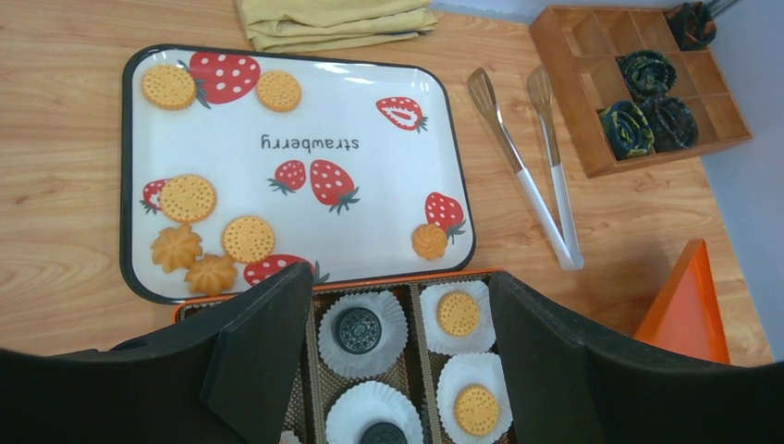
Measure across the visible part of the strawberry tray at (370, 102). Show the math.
True span ≈ 35.9 cm
Edges: (121, 179), (455, 140)
Span in the image = √((455 − 121)² + (179 − 140)²) = 336 px
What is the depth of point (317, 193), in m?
0.43
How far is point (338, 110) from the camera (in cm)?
46.6
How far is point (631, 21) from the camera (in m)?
0.64
